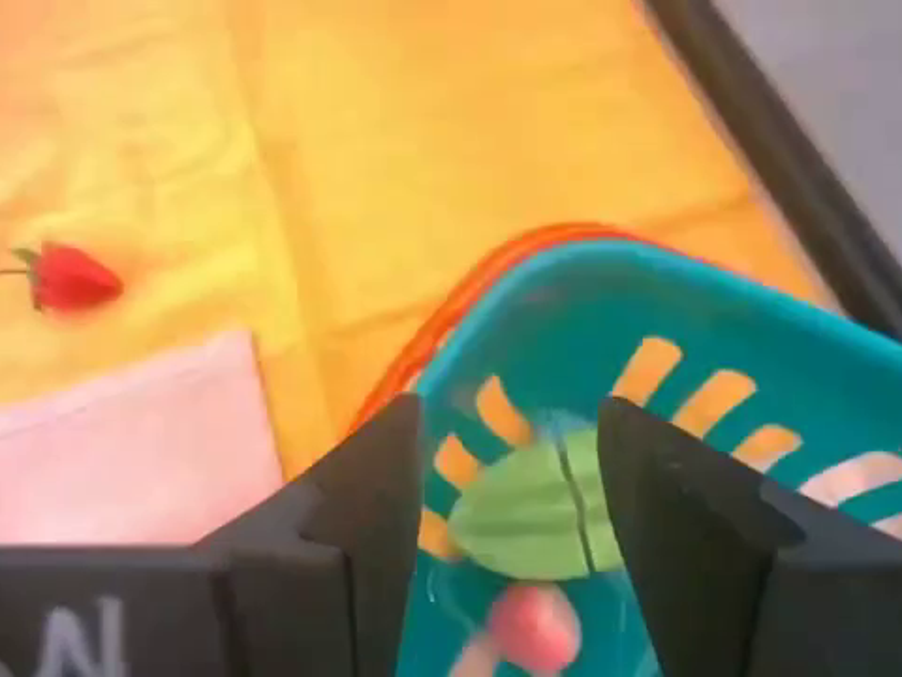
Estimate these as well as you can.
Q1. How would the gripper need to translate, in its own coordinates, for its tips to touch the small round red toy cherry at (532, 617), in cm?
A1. Approximately 2.2cm right, 11.5cm down and 7.3cm forward.

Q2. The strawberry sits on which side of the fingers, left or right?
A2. Left, judging by the image.

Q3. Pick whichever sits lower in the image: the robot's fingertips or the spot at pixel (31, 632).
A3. In the image, the spot at pixel (31, 632) appears lower than the robot's fingertips.

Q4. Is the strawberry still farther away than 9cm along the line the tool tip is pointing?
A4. yes

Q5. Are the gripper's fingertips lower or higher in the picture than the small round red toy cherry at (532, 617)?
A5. In the picture, the gripper's fingertips appear higher than the small round red toy cherry at (532, 617).

